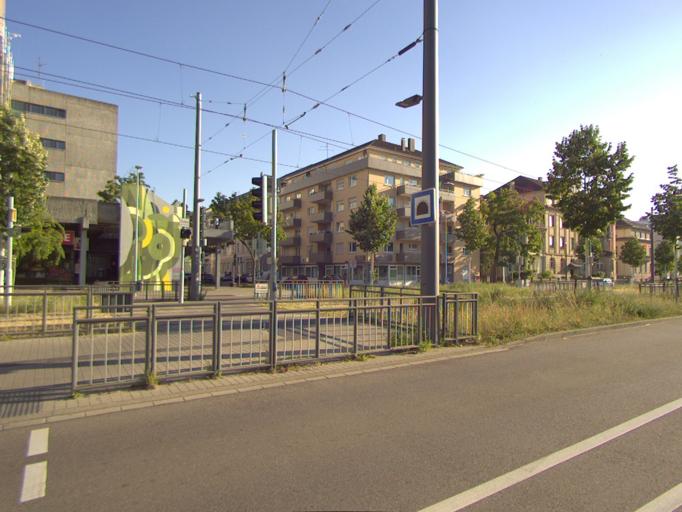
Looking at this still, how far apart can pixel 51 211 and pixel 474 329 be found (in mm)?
32132

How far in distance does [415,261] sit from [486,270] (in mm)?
18510

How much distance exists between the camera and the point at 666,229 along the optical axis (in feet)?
65.0

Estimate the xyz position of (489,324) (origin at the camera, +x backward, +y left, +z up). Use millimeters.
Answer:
(-9250, -3287, -1457)

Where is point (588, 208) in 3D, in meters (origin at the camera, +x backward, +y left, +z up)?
(-14.43, -8.55, 1.57)

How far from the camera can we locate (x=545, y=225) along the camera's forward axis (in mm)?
75191

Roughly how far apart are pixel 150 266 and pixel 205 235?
5.86 m

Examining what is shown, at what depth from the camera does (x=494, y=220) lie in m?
59.5

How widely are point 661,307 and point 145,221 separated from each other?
3390 cm

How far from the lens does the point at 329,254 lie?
57698mm

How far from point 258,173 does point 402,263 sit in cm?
4602

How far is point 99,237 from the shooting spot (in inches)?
1837

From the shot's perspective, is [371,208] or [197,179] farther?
[371,208]

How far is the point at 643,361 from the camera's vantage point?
685cm

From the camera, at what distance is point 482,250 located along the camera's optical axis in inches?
2728

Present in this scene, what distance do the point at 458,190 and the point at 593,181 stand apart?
150 feet

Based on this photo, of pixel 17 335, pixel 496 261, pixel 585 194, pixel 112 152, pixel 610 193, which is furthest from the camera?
pixel 496 261

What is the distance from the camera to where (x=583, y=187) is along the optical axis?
14.9m

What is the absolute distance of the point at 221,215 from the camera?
143 feet

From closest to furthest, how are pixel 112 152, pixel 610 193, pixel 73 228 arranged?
pixel 610 193, pixel 73 228, pixel 112 152

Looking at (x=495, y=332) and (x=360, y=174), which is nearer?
(x=495, y=332)

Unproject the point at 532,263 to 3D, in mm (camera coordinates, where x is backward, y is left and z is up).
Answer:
(-70073, -32108, -1202)

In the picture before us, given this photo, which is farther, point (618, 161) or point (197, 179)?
point (197, 179)
